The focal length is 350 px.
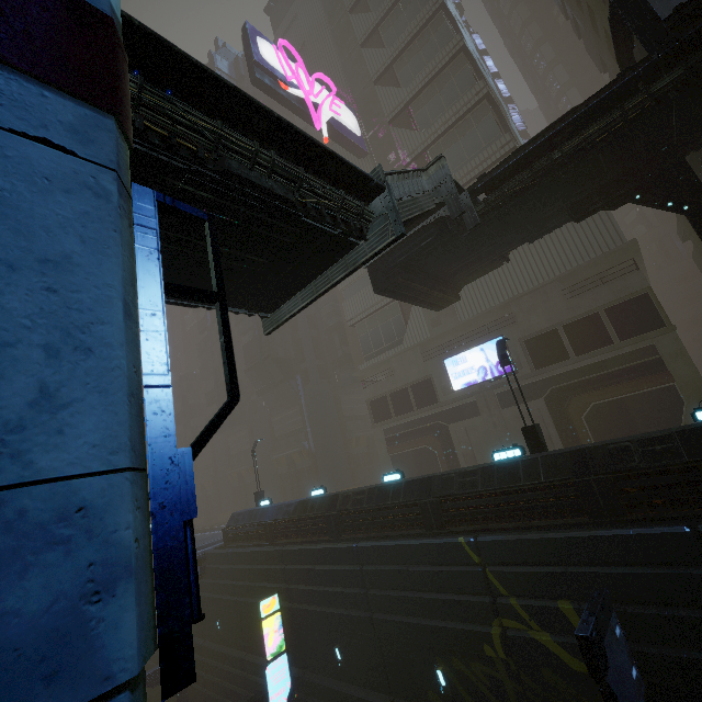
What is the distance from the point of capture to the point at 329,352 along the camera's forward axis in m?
43.6

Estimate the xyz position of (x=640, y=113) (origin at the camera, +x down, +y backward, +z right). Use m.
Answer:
(-7.35, -10.86, 8.94)

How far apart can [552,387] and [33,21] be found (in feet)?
91.3

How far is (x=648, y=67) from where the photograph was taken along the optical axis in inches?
399

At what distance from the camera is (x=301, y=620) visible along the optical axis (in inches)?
720

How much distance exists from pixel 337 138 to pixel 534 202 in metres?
28.1

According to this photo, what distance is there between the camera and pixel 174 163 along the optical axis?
209 inches

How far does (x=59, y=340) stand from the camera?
5.99ft

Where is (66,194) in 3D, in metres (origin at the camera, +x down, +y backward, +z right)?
(-0.95, -2.13, -1.73)

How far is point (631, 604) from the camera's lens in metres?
9.58

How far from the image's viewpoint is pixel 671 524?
30.2 ft

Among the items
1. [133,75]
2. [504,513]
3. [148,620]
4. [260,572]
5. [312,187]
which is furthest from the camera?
[260,572]

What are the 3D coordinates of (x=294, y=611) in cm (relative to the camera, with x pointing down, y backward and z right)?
(1386, -1867, -301)

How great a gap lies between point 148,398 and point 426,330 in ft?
101

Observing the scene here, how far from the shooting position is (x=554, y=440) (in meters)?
24.2

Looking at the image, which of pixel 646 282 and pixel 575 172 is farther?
pixel 646 282

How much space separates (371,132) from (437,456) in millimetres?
34061

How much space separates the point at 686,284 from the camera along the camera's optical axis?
49312mm

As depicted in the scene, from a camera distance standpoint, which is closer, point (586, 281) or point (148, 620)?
point (148, 620)

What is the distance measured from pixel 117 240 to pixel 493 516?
46.0 ft

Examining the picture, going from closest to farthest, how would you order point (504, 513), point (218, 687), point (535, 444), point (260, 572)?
point (504, 513)
point (535, 444)
point (260, 572)
point (218, 687)

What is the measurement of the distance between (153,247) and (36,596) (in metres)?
2.25

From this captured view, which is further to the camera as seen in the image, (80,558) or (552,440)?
(552,440)
